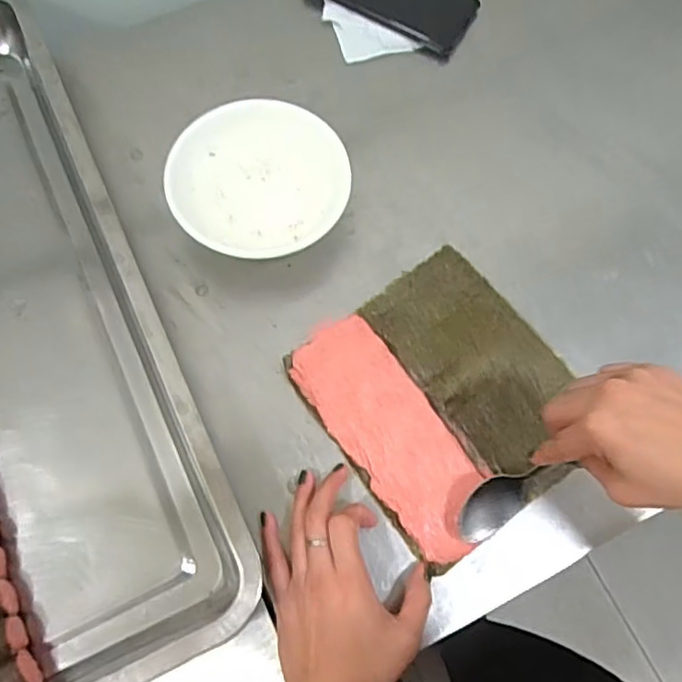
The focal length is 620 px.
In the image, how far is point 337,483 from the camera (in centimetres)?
44.9

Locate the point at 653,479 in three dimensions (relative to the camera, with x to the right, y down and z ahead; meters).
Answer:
(0.166, 0.074, 0.329)

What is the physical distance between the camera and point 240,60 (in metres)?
0.584

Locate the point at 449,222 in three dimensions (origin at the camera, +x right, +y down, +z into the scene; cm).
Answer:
(9.5, -10.4, 54.1)

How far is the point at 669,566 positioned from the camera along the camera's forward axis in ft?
3.950

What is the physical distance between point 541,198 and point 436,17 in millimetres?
216

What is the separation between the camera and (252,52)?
590 millimetres

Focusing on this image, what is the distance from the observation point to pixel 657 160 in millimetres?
572

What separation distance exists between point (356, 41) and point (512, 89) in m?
0.158

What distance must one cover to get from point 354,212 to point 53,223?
256mm

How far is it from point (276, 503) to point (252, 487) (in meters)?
0.022

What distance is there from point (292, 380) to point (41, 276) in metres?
0.224

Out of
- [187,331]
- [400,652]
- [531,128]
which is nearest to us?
[400,652]

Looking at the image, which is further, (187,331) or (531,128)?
(531,128)

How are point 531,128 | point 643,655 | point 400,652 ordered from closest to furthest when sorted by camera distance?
point 400,652
point 531,128
point 643,655

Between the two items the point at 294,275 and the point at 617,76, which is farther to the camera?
the point at 617,76

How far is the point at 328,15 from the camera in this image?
606 millimetres

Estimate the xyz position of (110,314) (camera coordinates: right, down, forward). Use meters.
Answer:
(-0.185, -0.021, 0.495)

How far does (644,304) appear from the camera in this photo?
20.62 inches

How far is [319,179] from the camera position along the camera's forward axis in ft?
1.721

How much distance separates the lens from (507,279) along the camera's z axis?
20.54 inches

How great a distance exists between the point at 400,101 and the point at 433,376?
10.66 inches

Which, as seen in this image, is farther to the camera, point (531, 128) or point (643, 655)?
point (643, 655)
